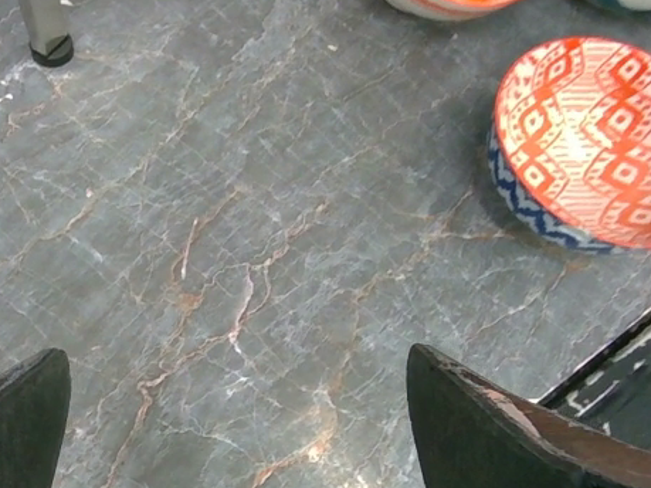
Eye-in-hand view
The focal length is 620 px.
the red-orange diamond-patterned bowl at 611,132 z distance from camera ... 33.4 cm
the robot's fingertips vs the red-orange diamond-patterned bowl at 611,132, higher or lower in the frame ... Lower
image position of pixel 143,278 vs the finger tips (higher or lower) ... Higher
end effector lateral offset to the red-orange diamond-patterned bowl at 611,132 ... Right by 20.5 cm
